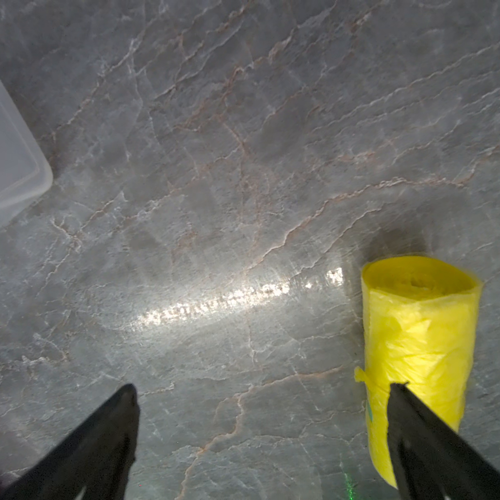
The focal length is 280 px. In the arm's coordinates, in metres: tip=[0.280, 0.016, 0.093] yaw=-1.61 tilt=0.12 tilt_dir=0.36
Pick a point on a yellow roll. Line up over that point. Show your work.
Yellow roll: at (420, 294)
Where the gripper would land: (267, 282)
Offset right in the image ≈ 0.068 m
Offset up in the image ≈ 0.019 m (as if seen from straight overhead; perspective puts the point's pixel below the landing spot)
Image right, in the arm's axes = (cos(yaw), sin(yaw)) = (cos(-1.61), sin(-1.61)) = (-0.039, -0.999)
Image up, in the arm's axes = (-sin(yaw), cos(yaw)) = (0.999, -0.039)
Move = offset right × image right + offset up × image up = 0.068 × (-0.039, -0.999) + 0.019 × (0.999, -0.039) = (0.016, -0.069) m
New position = tip + move = (0.280, 0.016) + (0.016, -0.069) = (0.296, -0.053) m
Distance to move = √(0.016² + (-0.069)²) = 0.071 m
Already lined up (within 0.02 m)? 0.071 ≥ 0.02, so no
